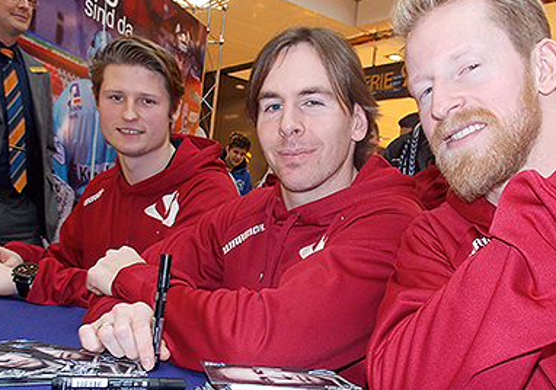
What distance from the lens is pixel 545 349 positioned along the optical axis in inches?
39.2

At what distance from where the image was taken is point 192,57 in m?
6.34

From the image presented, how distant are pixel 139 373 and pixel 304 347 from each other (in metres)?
0.33

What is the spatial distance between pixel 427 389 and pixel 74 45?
4100mm

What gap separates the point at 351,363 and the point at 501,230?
52cm

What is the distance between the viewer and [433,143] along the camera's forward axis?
1258 mm

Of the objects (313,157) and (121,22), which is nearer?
(313,157)

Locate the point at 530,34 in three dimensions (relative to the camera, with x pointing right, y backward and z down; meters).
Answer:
(0.54, -1.27, -0.34)

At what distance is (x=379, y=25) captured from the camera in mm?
8205

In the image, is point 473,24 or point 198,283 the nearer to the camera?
point 473,24

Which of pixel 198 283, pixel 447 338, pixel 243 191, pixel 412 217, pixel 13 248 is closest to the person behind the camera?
pixel 447 338

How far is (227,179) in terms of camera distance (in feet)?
8.12

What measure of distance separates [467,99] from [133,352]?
85cm

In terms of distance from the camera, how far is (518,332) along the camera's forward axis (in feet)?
2.81

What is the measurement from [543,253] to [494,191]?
15.5 inches

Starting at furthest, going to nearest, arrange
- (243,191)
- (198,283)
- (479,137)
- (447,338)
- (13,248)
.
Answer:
(243,191) → (13,248) → (198,283) → (479,137) → (447,338)

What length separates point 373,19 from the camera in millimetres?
8147

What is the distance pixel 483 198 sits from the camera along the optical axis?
48.1 inches

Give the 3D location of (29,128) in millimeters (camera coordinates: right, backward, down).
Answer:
(-1492, -3671, -396)

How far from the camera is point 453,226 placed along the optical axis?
1.22m

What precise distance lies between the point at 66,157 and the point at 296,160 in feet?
10.1

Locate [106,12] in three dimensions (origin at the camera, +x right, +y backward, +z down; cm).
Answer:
(-131, -470, -140)

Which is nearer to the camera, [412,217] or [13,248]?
[412,217]
